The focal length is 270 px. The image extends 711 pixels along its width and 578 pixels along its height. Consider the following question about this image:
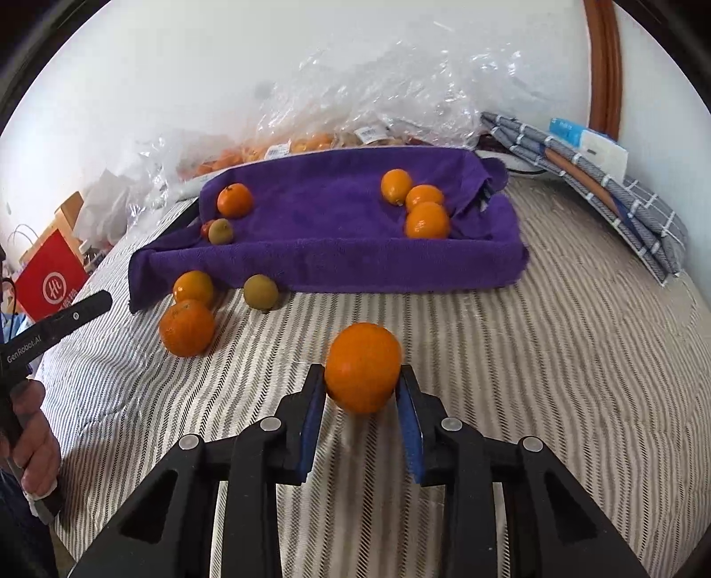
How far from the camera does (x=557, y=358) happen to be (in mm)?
129

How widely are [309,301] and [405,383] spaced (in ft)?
0.339

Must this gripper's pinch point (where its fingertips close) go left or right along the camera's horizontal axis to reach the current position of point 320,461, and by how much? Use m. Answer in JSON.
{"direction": "left", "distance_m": 0.020}

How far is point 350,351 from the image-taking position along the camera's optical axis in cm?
10.5

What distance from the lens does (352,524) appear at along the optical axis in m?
0.090

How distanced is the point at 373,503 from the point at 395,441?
32mm

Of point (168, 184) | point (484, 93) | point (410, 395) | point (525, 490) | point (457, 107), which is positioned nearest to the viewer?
point (525, 490)

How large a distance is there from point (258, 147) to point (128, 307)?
13.81 inches

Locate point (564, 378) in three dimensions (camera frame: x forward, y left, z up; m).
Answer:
(0.120, -0.117, -0.044)

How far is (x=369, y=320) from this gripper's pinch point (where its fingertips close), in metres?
0.047

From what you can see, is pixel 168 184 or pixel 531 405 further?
pixel 168 184

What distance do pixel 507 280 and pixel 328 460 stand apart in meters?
0.149

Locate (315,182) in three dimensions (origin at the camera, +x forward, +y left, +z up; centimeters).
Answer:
(31.2, 5.6, 14.8)

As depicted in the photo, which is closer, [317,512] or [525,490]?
[525,490]

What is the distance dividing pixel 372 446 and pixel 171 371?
149mm

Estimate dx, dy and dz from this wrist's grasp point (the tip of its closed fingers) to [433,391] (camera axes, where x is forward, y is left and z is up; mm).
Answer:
(1, -36, -9)

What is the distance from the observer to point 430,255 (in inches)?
6.17

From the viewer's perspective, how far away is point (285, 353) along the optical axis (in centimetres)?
15.8

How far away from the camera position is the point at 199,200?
28.4cm

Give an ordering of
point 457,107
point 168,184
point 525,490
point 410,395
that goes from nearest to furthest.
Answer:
point 525,490, point 410,395, point 457,107, point 168,184

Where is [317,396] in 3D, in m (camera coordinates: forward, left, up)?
(0.095, 0.016, -0.034)

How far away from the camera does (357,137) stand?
1.147 feet

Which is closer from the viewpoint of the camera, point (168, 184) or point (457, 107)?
point (457, 107)

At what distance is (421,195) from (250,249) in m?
0.142

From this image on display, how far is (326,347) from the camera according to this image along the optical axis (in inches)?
6.22

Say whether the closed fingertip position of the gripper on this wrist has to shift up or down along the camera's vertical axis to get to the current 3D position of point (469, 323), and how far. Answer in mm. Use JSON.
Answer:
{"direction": "up", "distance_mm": 24}

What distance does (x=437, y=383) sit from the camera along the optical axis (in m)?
0.134
